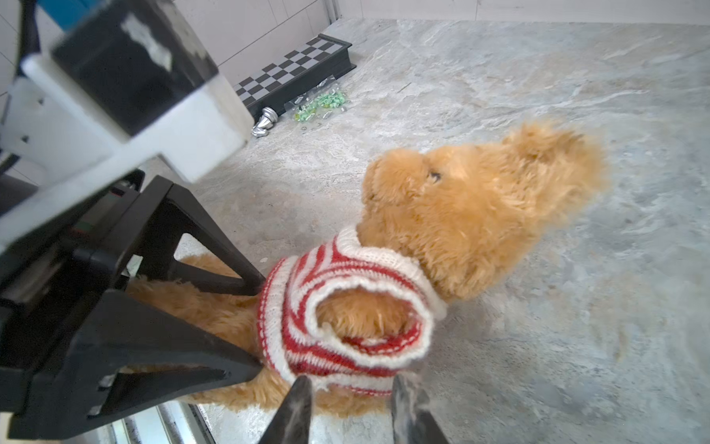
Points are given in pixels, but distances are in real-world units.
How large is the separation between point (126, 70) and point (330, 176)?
0.980 ft

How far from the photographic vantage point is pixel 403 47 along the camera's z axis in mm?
552

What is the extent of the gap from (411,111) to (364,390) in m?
0.382

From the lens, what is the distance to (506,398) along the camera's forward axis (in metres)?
0.186

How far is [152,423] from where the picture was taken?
0.741ft

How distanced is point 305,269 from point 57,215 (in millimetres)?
93

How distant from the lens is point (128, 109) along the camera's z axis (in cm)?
7.9

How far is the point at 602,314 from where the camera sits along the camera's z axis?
0.671ft

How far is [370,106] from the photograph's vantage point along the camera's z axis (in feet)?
1.486

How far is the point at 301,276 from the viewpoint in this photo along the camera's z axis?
5.39 inches

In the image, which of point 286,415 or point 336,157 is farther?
point 336,157

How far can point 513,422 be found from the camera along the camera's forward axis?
0.581 feet

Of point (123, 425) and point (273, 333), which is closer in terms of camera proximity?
point (273, 333)

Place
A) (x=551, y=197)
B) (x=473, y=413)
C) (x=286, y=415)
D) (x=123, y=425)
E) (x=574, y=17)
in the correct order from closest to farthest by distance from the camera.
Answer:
(x=286, y=415), (x=551, y=197), (x=473, y=413), (x=123, y=425), (x=574, y=17)

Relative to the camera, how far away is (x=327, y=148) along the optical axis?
1.355 ft

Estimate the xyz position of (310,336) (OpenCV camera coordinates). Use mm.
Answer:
(-22, 51, 124)

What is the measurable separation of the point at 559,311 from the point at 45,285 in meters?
0.298

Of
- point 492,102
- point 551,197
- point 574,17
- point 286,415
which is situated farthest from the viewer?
point 574,17

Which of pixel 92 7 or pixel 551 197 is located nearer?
pixel 92 7

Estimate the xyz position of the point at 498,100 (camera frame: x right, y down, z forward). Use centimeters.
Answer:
(19.7, -15.5, 38.3)

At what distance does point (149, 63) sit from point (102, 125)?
0.022m

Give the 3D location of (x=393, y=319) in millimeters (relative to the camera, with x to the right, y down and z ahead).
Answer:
(18, 44, 126)

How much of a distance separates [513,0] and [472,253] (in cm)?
59.2
